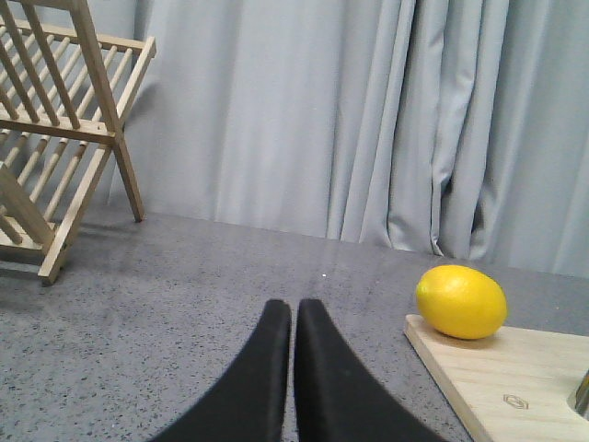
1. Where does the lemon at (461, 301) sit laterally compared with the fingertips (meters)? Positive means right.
0.146
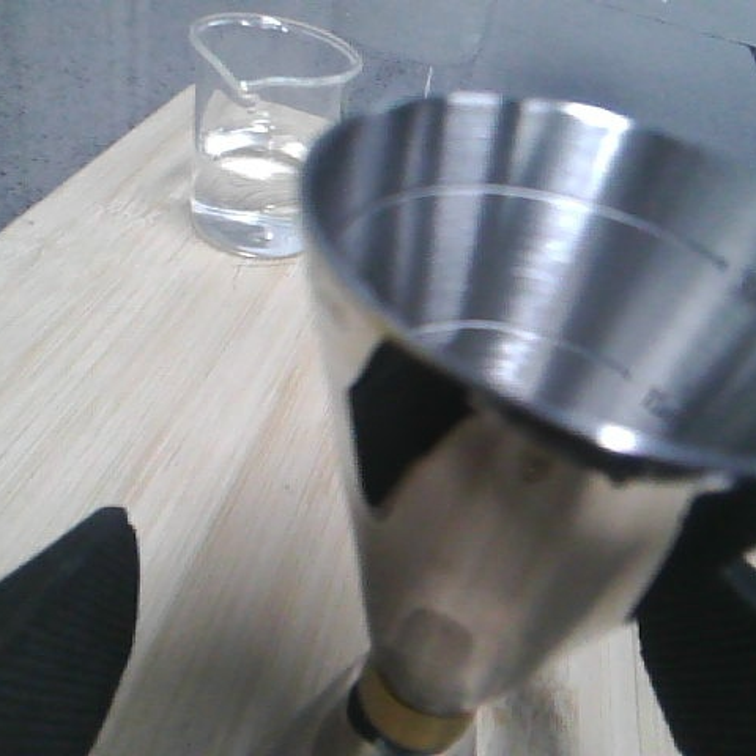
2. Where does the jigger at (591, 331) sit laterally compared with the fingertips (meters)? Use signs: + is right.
0.020
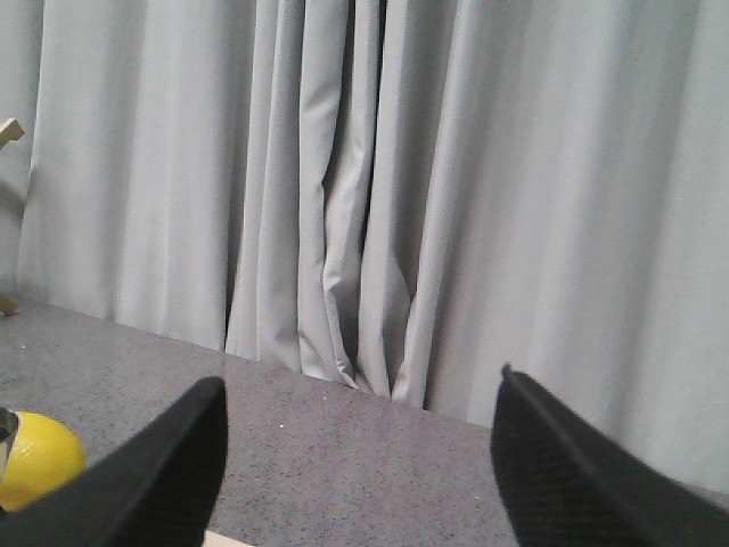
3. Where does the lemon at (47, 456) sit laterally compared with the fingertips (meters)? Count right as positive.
-0.213
